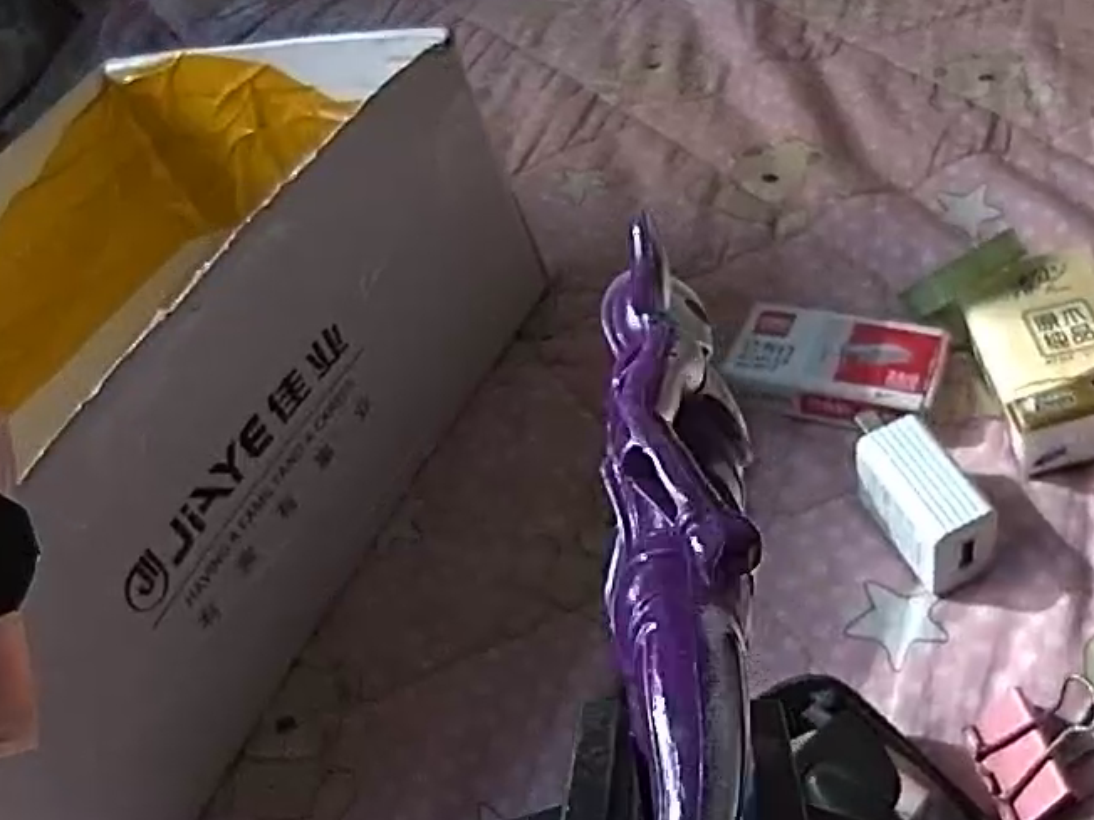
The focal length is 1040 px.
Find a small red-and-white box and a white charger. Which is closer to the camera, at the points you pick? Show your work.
Small red-and-white box: at (824, 364), depth ≈ 33.1 cm
White charger: at (916, 493), depth ≈ 27.8 cm
Comparison: 27.8 < 33.1
Answer: white charger
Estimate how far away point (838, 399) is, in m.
0.32
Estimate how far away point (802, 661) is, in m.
0.28
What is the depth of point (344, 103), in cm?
37.3
